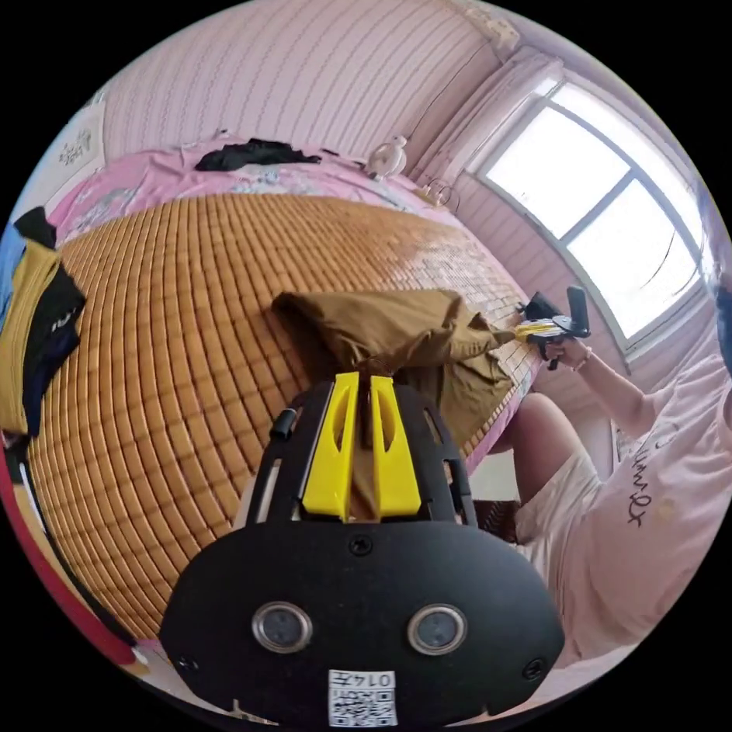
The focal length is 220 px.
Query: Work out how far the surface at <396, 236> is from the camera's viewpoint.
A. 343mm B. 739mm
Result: B
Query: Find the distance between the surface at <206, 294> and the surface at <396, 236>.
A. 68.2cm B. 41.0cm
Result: A
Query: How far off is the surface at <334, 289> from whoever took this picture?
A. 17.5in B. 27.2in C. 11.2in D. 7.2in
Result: A
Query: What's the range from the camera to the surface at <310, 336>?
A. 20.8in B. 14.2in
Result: B
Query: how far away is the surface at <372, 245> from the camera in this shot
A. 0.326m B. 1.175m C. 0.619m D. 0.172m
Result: C
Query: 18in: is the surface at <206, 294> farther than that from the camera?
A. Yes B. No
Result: B
